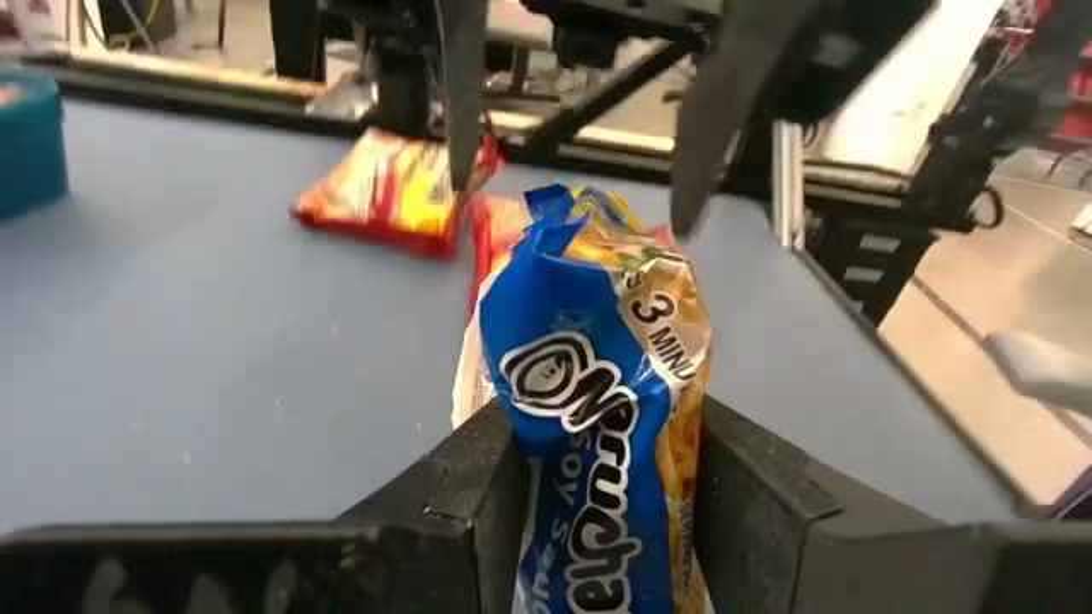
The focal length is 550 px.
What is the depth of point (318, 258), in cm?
34.2
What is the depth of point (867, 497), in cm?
6.3
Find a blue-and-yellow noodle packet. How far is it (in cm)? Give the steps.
Pixel: (598, 348)
Edges: (502, 399), (700, 399)
Size in the image = 700 − 502 = 198 px
True size ≈ 2.9 cm
Distance = focal length × true size ÷ size in the image = 550 × 2.9 ÷ 198 = 8.1 cm
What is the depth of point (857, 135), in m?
3.073
